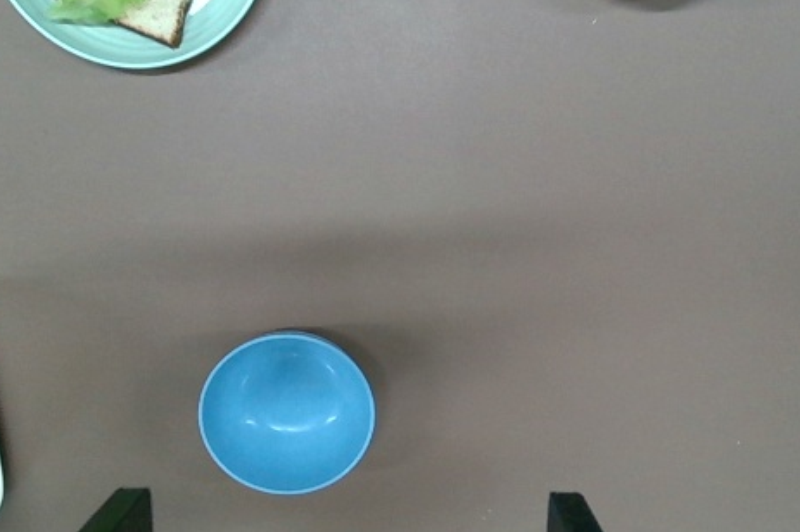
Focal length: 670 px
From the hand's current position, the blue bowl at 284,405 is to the left.
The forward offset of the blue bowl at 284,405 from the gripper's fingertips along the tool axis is 389 mm.
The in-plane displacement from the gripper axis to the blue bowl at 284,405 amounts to 84 mm to the left and 100 mm down.
